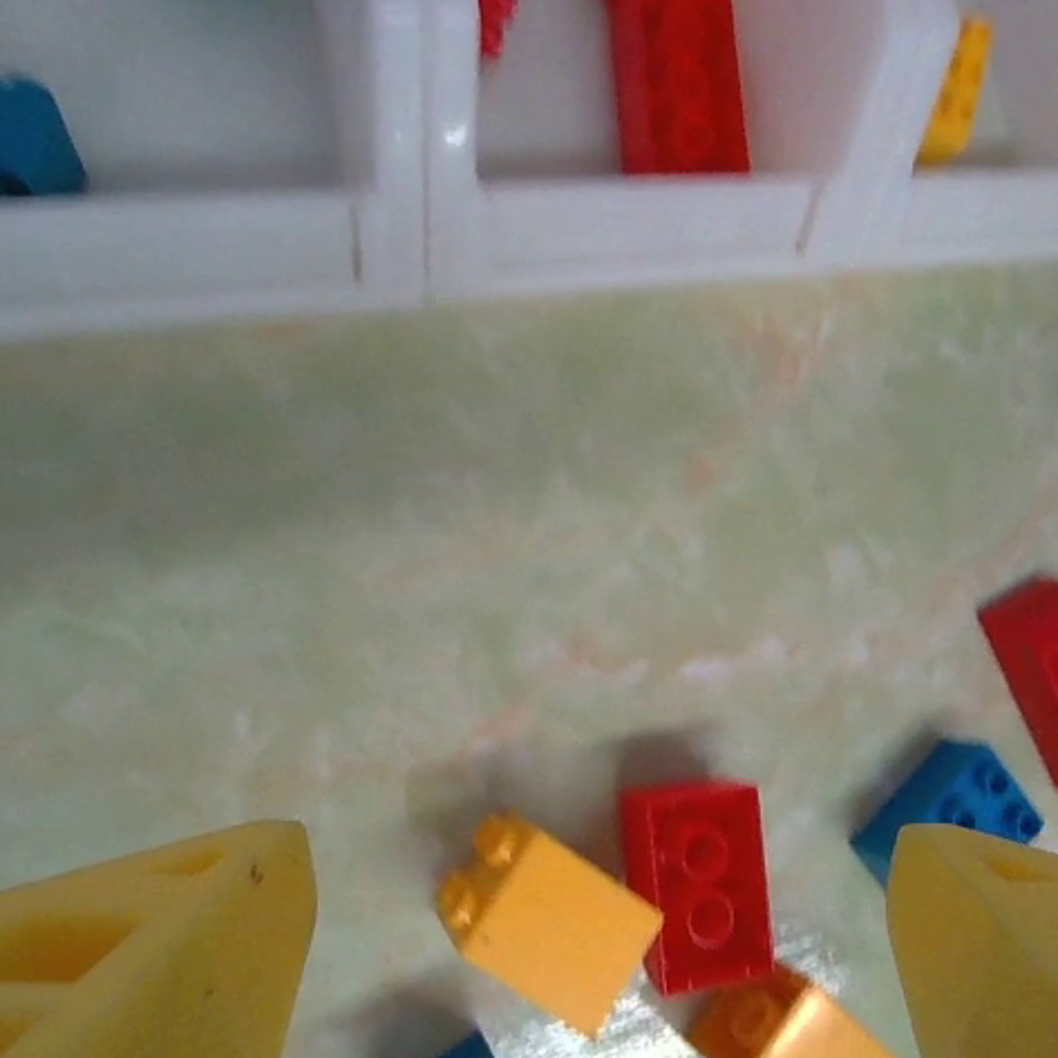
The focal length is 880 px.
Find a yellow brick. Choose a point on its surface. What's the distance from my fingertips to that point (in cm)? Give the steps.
Where the fingertips would meet: at (600, 811), depth: about 9.5 cm
Yellow brick: at (533, 915), depth: about 19.8 cm
Ahead = object depth - fingertip depth = 19.8 - 9.5 = 10.3 cm
Right of the fingertips: about -1.4 cm
Down from the fingertips: about 5.6 cm
Total distance = sqrt(ahead^2 + right^2 + down^2) = sqrt(10.3^2 + (-1.4)^2 + 5.6^2) = 11.8 cm
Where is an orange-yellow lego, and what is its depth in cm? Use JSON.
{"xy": [766, 1027], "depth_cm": 21.7}
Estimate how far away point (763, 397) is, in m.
0.27
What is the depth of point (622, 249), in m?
0.22
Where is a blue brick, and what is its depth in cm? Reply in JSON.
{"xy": [965, 788], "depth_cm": 25.4}
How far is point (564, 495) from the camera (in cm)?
24.9
